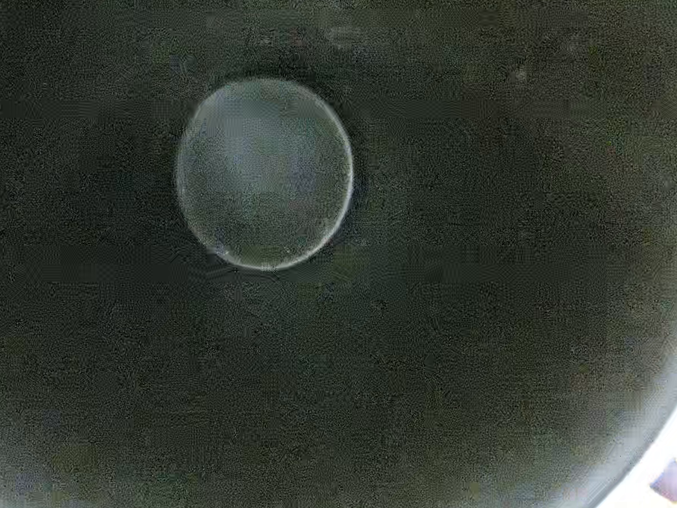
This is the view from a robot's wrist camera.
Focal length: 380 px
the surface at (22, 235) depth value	60 millimeters
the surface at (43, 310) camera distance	60 millimeters
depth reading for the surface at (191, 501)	57 millimeters
